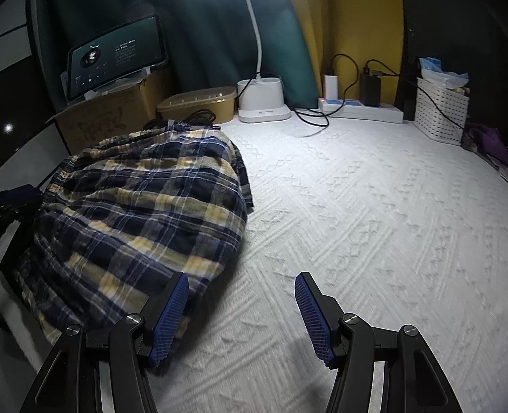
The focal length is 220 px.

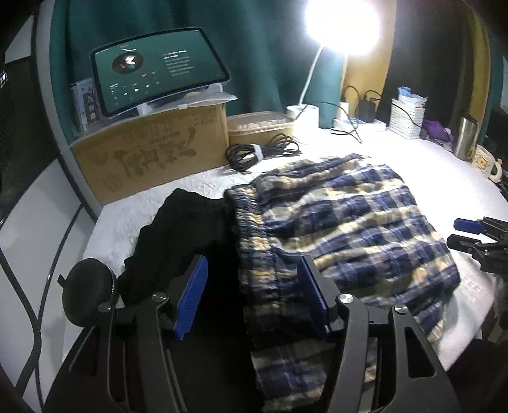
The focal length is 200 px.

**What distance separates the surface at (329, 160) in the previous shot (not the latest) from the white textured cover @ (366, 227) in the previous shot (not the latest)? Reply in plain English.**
The distance is about 0.119 m.

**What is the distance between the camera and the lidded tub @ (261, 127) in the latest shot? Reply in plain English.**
Roughly 0.337 m.

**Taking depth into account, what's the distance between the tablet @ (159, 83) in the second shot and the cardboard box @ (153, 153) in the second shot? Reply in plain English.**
Around 0.115 m, point to point.

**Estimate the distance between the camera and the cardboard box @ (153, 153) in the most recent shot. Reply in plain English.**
0.270 m.

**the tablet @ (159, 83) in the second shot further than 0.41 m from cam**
no

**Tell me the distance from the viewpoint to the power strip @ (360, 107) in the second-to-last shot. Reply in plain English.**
0.370 m, roughly.

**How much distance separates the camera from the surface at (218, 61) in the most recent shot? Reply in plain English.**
The surface at (218, 61) in the most recent shot sits about 0.276 m away.

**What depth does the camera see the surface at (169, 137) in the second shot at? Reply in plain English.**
I'd say 0.266 m.

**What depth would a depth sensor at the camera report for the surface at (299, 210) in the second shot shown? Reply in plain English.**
That's 0.163 m.

